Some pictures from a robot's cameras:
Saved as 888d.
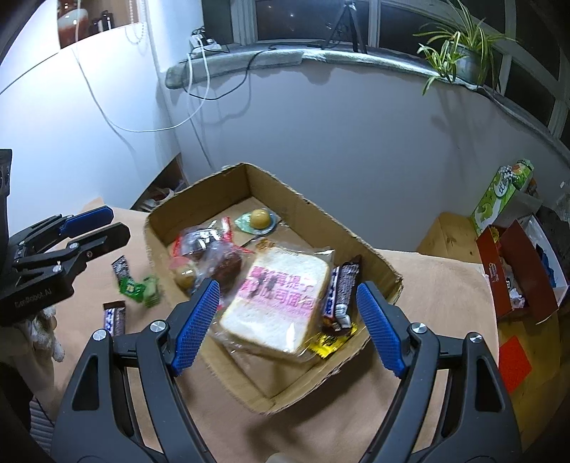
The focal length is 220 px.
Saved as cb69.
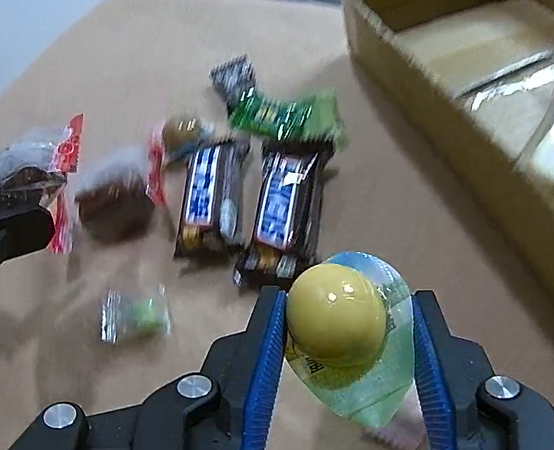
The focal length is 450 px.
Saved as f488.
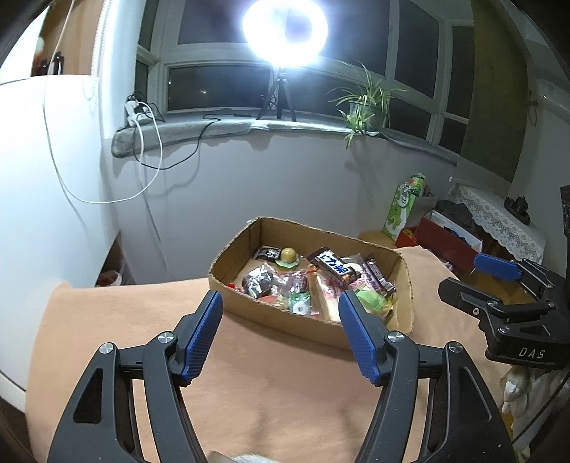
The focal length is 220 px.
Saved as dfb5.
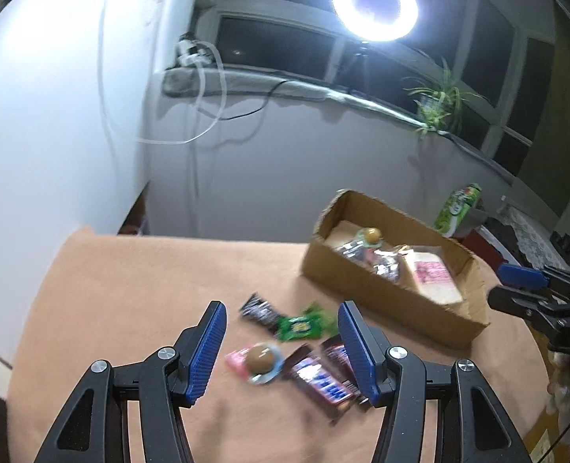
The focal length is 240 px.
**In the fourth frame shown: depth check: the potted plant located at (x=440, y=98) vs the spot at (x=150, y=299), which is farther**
potted plant located at (x=440, y=98)

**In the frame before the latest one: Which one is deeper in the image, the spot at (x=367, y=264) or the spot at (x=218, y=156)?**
spot at (x=218, y=156)

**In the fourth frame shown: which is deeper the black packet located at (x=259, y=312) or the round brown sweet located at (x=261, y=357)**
black packet

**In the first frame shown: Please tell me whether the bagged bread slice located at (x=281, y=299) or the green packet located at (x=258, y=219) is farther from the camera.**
green packet

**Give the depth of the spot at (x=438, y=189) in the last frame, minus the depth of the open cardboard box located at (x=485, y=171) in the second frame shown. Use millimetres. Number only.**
641

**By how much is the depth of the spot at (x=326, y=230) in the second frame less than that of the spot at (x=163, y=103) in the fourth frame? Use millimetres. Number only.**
287

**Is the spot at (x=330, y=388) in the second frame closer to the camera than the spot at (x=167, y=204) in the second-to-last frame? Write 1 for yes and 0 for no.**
1

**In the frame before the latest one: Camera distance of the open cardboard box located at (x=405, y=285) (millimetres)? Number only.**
276

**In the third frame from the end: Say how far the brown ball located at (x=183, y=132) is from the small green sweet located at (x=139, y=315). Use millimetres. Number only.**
112

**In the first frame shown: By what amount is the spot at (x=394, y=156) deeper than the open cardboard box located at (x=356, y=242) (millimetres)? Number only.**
343

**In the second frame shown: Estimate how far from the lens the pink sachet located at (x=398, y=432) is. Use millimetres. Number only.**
163

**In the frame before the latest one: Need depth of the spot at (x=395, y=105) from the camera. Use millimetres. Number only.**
1359

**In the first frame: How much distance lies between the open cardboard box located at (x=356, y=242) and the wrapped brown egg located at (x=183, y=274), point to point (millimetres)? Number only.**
185

